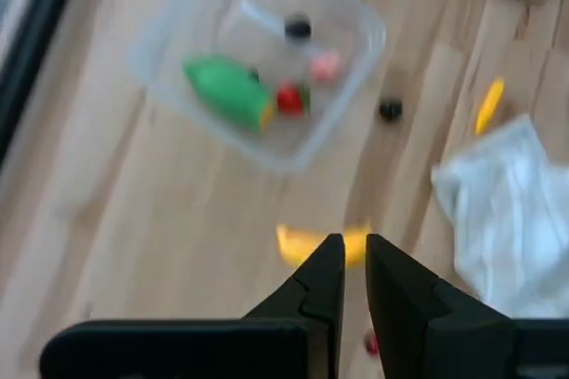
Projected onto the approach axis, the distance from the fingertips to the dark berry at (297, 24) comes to 28.4 centimetres.
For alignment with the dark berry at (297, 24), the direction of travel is left.
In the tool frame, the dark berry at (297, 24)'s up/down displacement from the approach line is 9.8 centimetres up.
